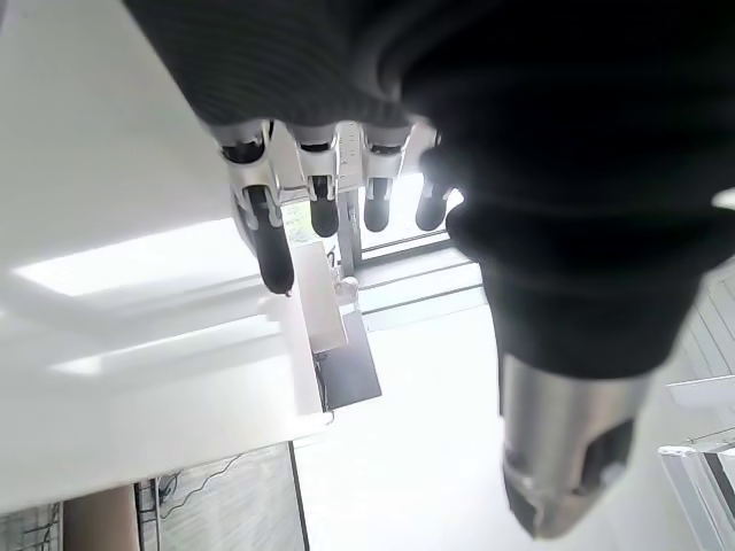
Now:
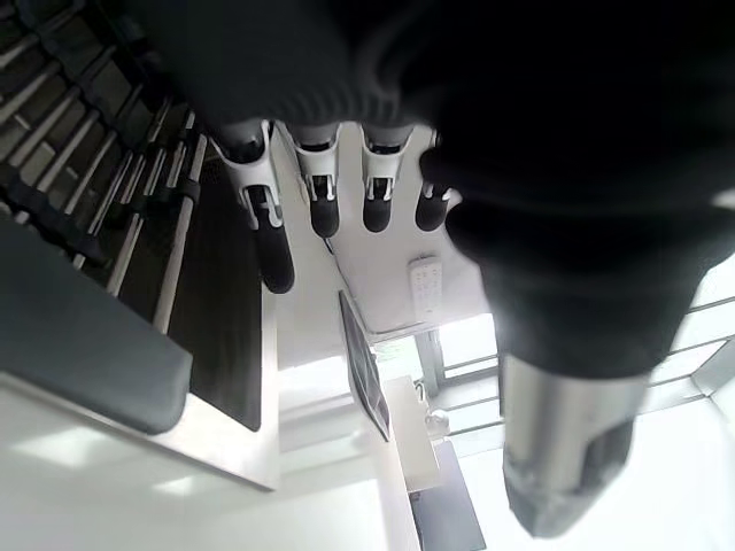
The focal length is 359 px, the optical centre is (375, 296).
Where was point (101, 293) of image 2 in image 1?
out of view
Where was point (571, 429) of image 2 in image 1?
moved
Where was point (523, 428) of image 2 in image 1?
on the gripper
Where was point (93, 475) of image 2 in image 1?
out of view
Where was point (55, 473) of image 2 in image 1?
out of view
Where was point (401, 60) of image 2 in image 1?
on the gripper
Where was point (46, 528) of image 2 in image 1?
out of view
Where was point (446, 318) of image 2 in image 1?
hidden
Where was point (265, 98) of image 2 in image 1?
on the gripper
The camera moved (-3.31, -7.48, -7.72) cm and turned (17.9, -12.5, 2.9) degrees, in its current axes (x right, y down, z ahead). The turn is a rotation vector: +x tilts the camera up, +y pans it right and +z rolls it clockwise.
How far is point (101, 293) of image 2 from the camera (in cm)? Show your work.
In image 1: out of view, so can't triangulate
Depth ≈ 10.5 cm
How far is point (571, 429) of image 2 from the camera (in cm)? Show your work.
In image 1: it moved, so can't triangulate
Depth ≈ 6.7 cm
